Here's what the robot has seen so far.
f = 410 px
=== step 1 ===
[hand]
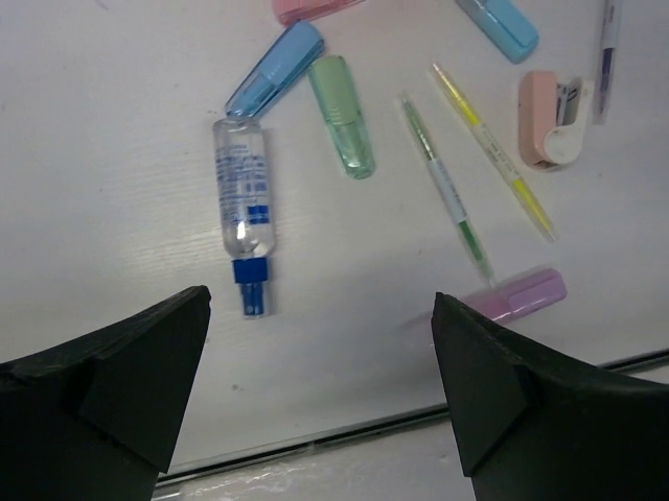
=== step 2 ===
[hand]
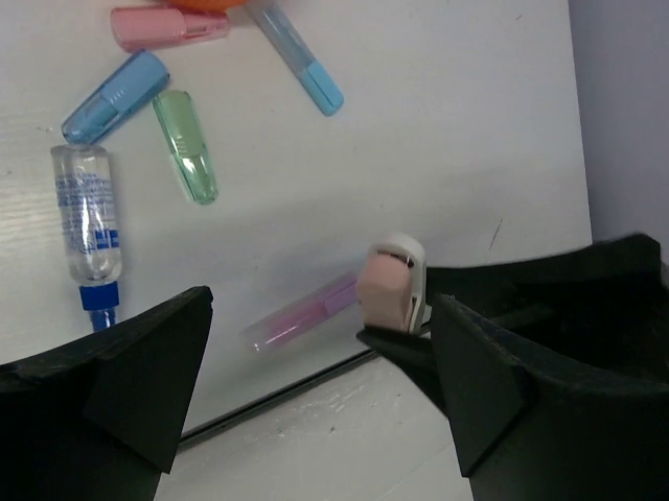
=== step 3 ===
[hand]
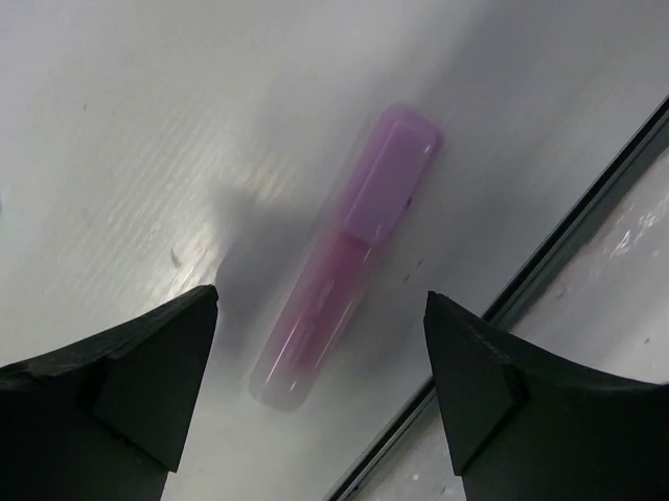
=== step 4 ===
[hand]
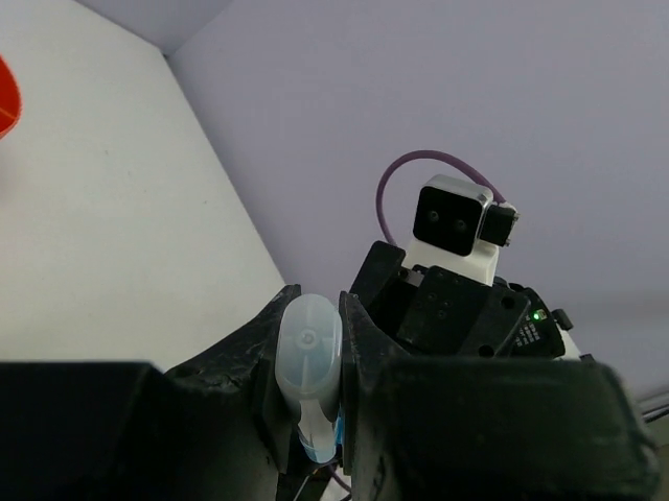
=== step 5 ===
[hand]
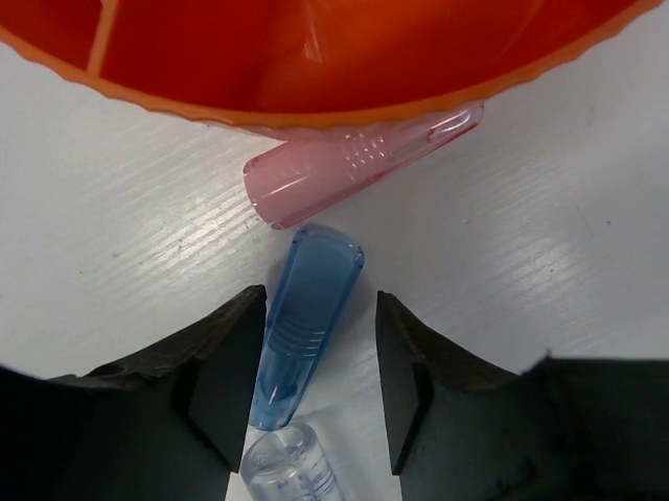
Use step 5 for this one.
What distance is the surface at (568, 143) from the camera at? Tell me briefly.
Looks like 14.6 centimetres.
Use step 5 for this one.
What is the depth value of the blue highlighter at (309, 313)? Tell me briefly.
That's 15.0 centimetres.
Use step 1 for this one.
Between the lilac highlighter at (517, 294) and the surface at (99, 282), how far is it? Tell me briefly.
Straight line: 29.1 centimetres.
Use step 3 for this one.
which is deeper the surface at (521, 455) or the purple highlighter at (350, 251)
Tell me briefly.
The purple highlighter at (350, 251) is the farther one.
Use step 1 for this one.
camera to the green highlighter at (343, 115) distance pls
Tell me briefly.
27.8 centimetres or so.
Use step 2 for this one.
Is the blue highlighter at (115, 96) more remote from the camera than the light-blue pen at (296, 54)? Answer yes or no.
No.
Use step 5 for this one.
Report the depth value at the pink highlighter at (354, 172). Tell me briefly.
It's roughly 13.8 centimetres from the lens.
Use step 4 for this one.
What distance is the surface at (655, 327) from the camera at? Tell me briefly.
Roughly 65.9 centimetres.
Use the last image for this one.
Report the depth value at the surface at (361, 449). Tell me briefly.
Around 17.4 centimetres.
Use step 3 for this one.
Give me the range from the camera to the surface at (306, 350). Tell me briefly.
The depth is 16.1 centimetres.
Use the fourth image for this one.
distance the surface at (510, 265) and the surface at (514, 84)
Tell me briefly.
Just about 30.8 centimetres.
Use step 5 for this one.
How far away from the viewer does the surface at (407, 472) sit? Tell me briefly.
Approximately 8.2 centimetres.
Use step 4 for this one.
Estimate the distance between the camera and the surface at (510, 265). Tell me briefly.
Roughly 71.1 centimetres.
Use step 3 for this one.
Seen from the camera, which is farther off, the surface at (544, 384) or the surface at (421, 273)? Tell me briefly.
That's the surface at (421, 273).
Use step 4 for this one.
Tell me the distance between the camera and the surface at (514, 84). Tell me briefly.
Depth: 68.7 centimetres.
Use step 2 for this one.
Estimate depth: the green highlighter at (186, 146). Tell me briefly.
Estimated at 30.2 centimetres.
